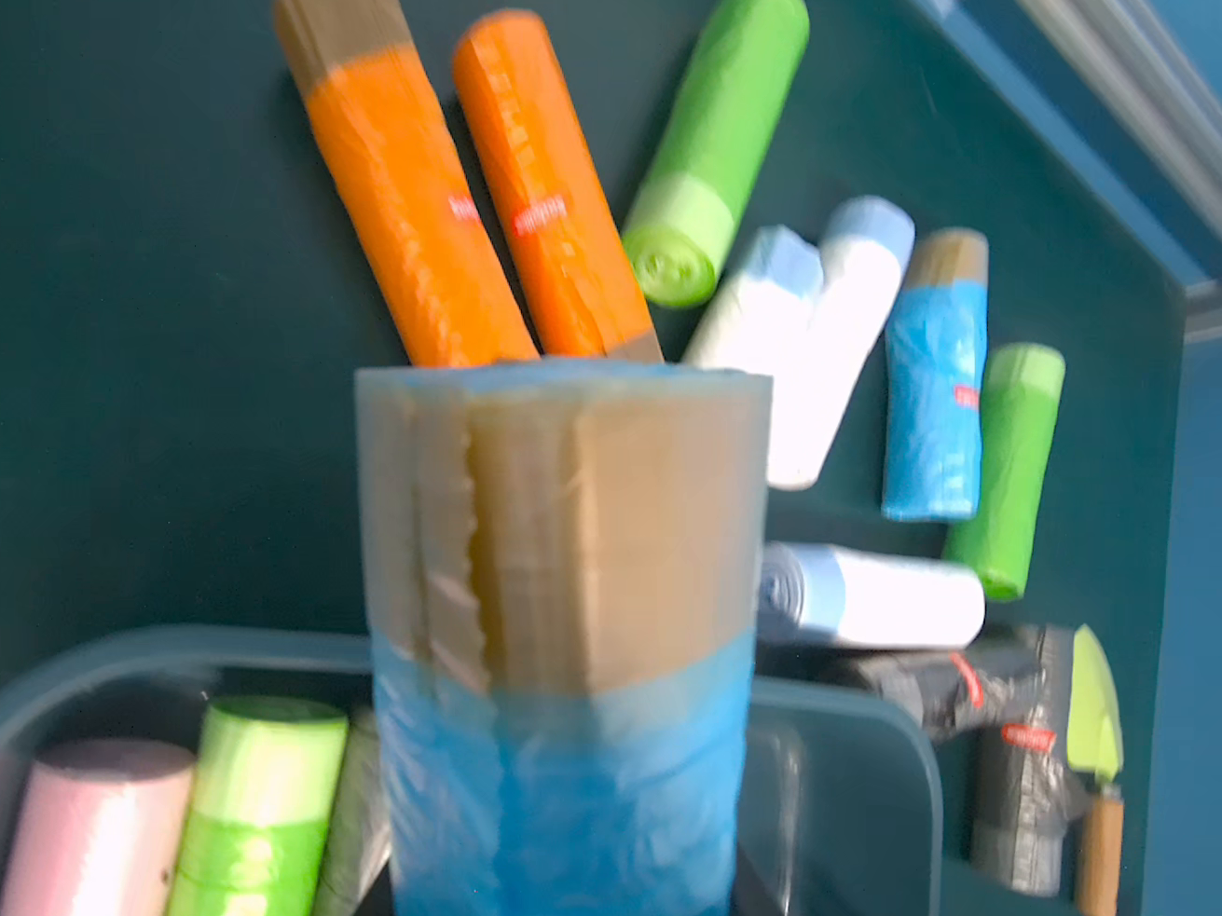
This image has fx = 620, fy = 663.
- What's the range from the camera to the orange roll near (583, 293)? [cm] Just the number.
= 23.5
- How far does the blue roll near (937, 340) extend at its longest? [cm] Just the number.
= 15.0
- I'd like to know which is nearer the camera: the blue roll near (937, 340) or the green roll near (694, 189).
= green roll
